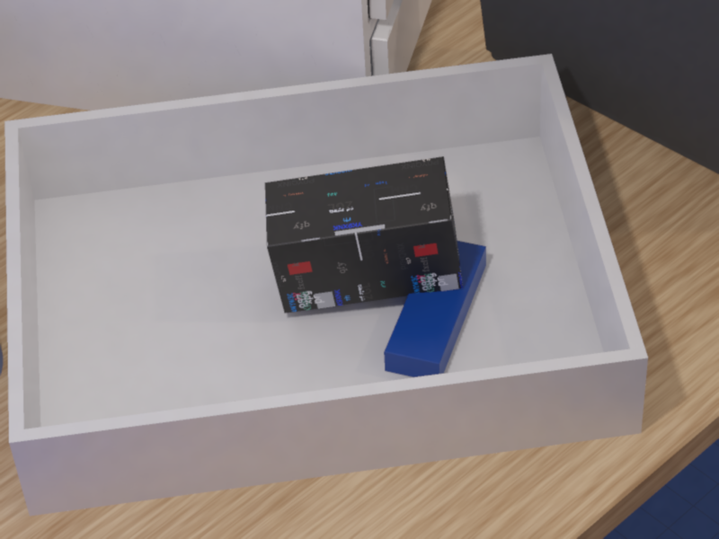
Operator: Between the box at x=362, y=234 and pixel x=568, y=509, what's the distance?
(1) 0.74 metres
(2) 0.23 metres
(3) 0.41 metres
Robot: (2)
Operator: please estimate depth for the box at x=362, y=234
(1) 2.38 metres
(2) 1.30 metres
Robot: (2)
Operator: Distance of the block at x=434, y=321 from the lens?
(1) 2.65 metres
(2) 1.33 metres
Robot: (2)
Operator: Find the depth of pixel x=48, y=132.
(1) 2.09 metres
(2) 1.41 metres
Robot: (2)
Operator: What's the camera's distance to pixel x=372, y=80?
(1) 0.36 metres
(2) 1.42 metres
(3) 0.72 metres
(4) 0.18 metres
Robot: (2)
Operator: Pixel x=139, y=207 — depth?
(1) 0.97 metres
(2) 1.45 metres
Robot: (2)
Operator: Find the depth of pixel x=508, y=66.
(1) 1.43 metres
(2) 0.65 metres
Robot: (1)
